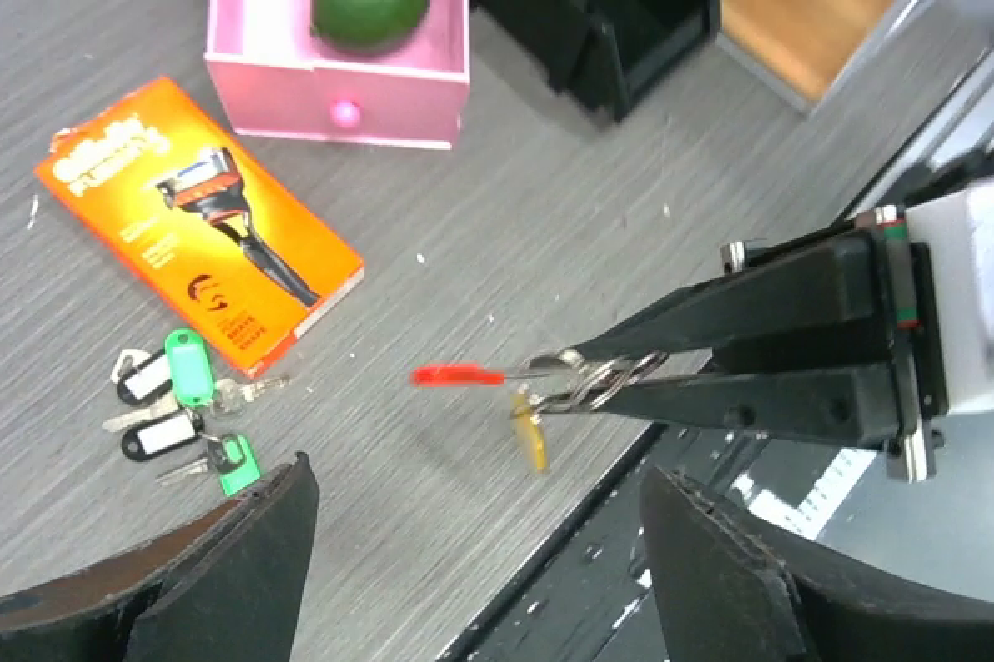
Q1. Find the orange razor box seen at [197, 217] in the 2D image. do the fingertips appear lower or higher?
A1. lower

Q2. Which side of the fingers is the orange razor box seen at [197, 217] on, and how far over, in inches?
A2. 6.9 in to the left

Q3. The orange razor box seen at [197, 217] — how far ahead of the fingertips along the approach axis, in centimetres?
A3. ~25.7 cm

